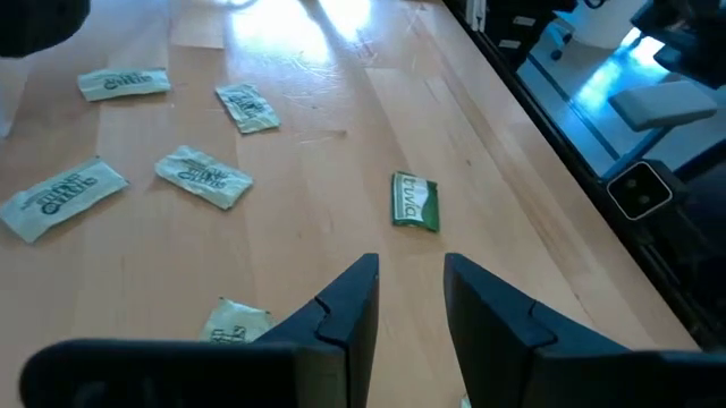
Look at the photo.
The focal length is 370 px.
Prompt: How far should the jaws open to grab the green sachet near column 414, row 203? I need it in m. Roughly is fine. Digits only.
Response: 0.04

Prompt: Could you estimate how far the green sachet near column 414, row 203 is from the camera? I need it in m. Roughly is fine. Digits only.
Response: 0.30

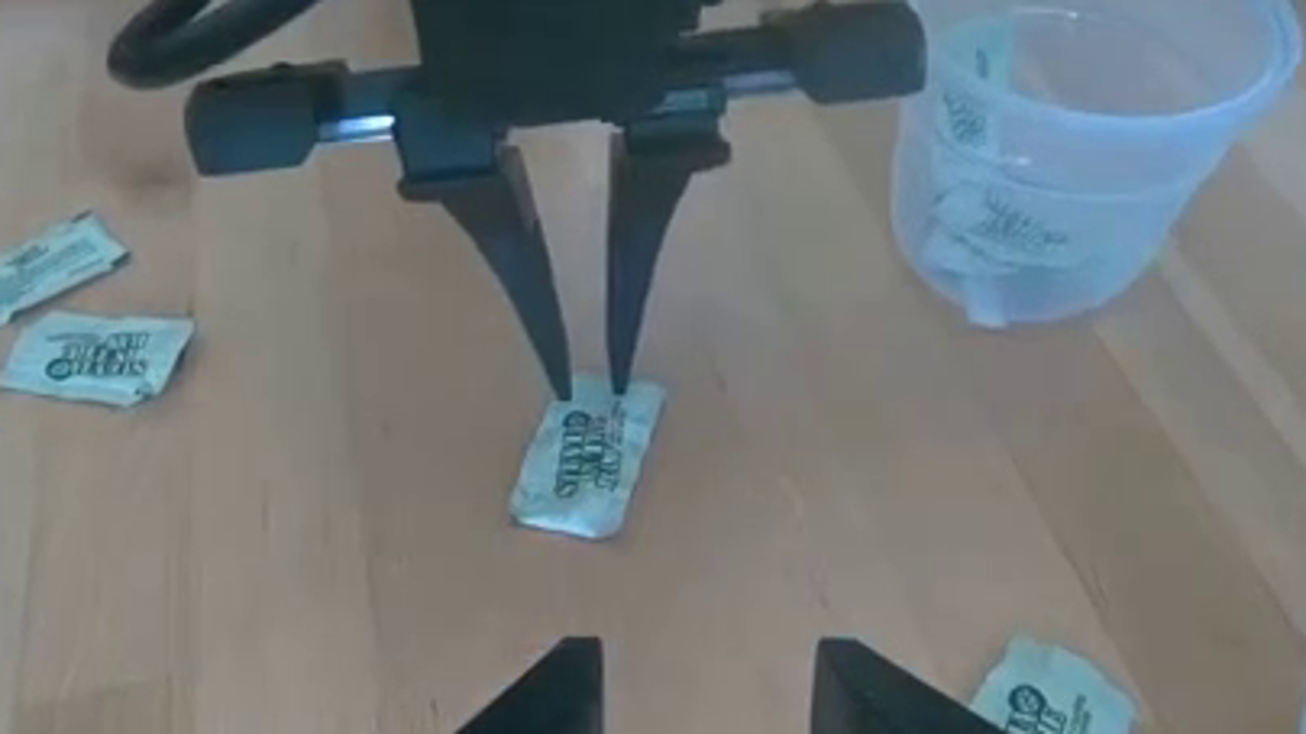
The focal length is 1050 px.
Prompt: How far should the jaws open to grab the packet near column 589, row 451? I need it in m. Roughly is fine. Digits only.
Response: 0.03

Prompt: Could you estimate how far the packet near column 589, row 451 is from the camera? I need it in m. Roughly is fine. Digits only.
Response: 0.31

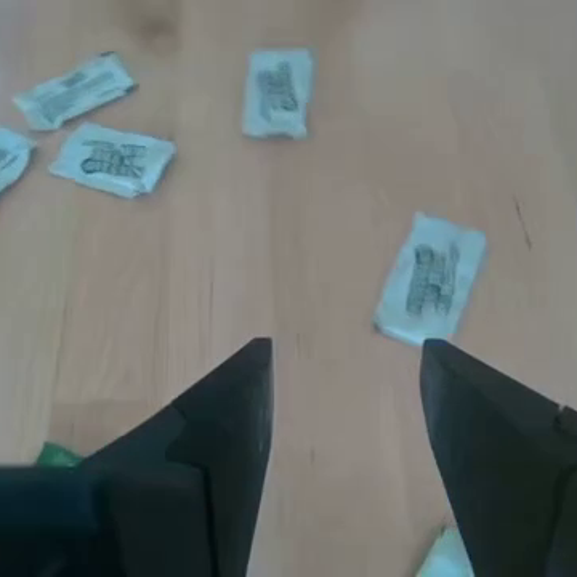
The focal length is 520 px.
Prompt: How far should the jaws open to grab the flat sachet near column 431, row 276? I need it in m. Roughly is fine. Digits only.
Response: 0.03

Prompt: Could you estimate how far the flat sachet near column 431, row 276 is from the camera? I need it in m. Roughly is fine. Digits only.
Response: 0.23

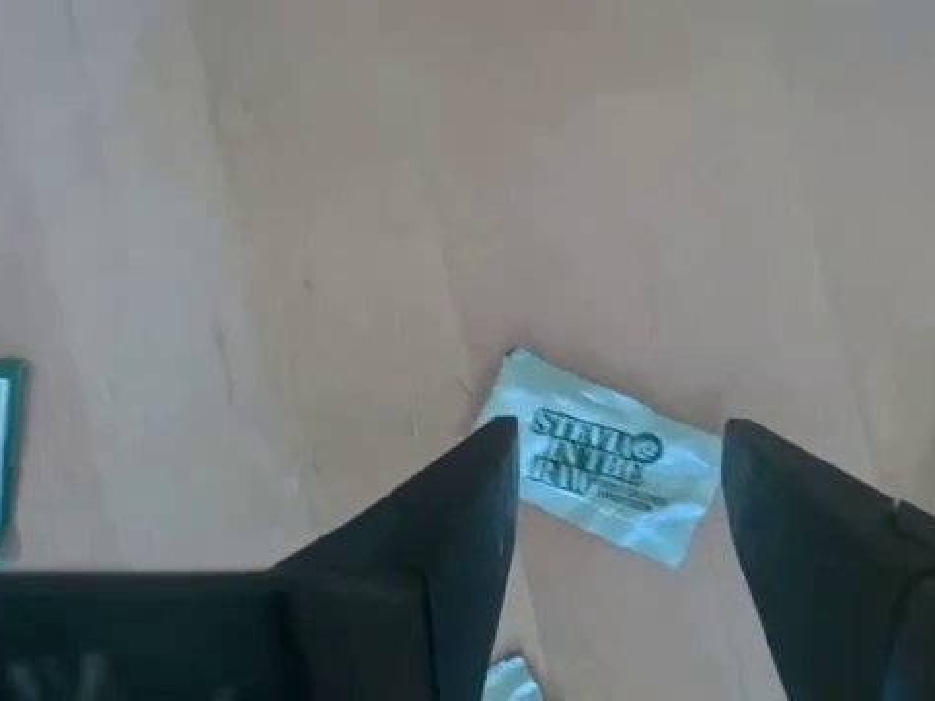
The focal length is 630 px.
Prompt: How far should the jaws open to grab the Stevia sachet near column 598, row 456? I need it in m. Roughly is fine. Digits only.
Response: 0.03

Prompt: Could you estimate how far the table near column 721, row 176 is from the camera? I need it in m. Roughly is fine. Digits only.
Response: 0.16

